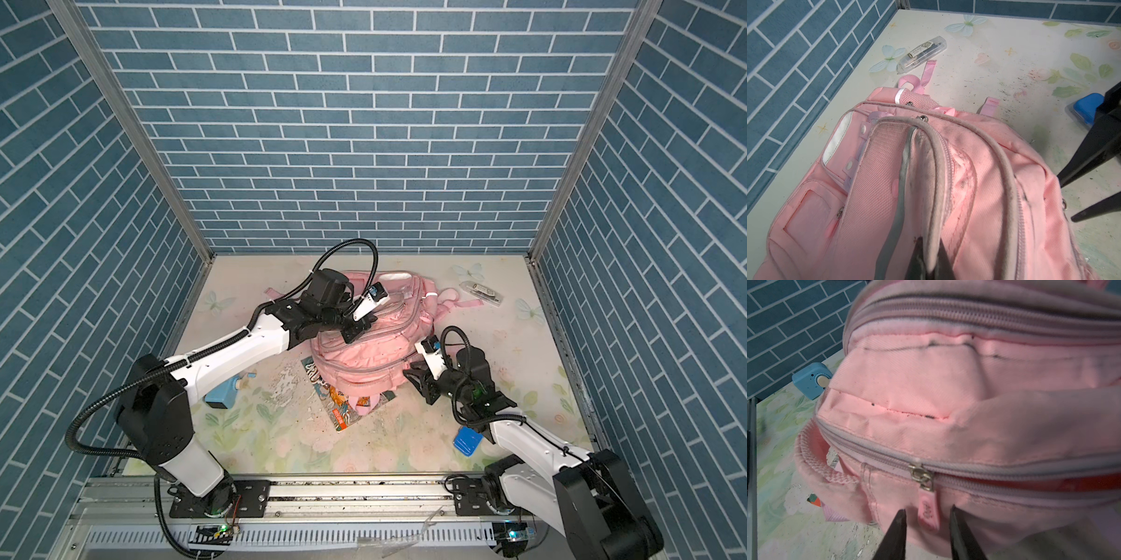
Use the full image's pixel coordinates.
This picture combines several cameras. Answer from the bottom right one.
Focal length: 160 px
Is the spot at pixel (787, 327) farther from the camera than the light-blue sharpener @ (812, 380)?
yes

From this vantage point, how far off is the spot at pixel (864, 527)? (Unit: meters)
roughly 0.190 meters

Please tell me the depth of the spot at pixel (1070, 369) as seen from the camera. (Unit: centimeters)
roughly 8.1 centimeters

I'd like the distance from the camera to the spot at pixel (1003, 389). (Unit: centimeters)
roughly 7.6 centimeters

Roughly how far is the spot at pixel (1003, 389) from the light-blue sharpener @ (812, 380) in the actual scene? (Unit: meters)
roughly 0.472 meters

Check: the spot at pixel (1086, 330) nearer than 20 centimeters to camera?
yes

